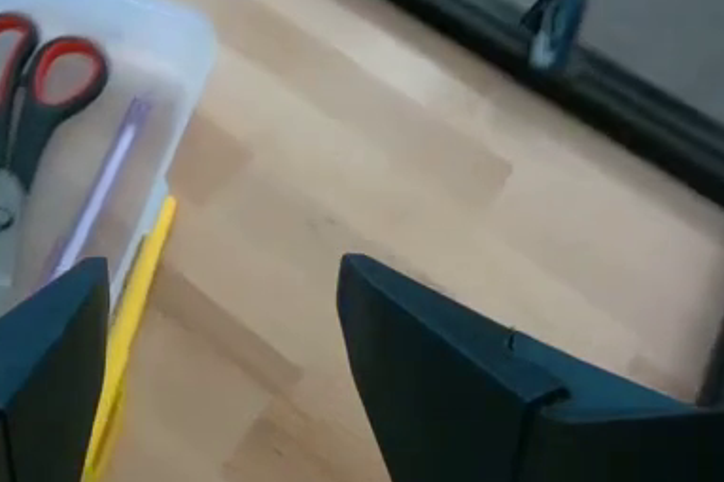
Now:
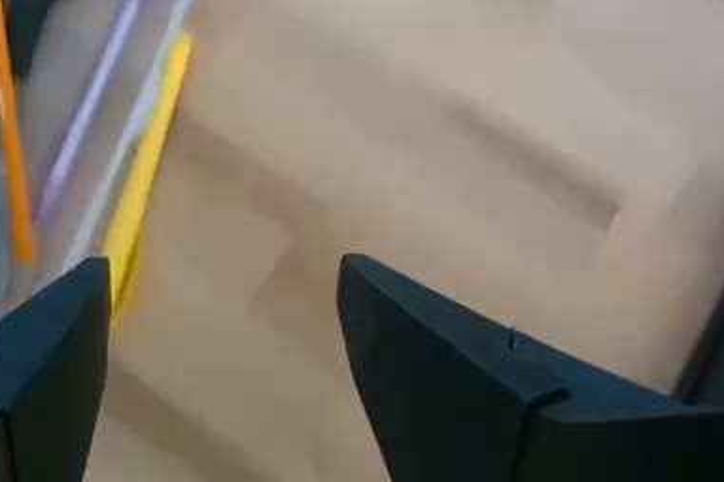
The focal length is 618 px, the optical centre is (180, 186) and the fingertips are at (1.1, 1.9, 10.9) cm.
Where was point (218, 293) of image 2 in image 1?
[192, 456]
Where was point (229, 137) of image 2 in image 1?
[210, 293]
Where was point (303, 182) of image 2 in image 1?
[278, 345]
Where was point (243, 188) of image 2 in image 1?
[222, 348]
